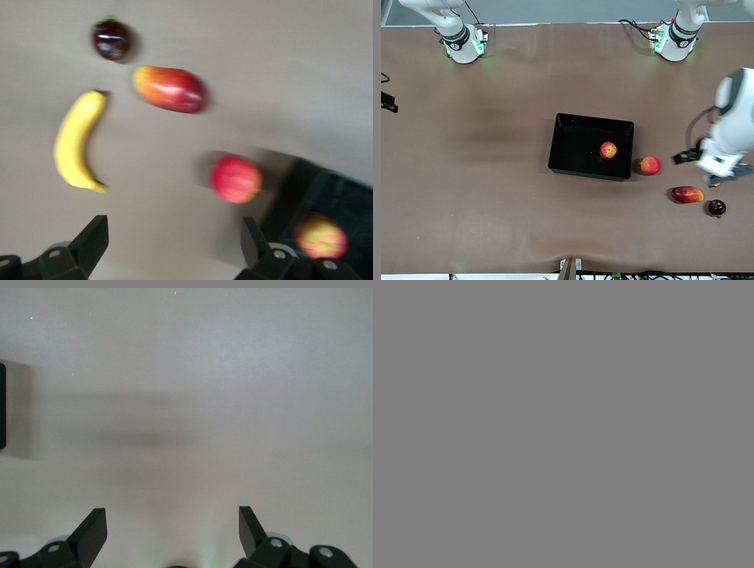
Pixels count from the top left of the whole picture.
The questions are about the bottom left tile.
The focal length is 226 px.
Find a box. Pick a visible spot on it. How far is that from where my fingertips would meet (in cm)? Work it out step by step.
Where the fingertips would meet: at (173, 511), depth ≈ 16.4 cm
Box: at (3, 405), depth ≈ 56.0 cm
Ahead = object depth − fingertip depth = 56.0 − 16.4 = 39.6 cm
Right of the fingertips ≈ -45.3 cm
Down from the fingertips ≈ -12.0 cm
Straight-line distance = √(ahead² + right² + down²) = √(39.6² + (-45.3)² + (-12.0)²) = 61.4 cm
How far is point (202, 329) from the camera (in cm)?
51.7
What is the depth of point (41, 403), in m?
0.57
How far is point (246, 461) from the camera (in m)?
0.59
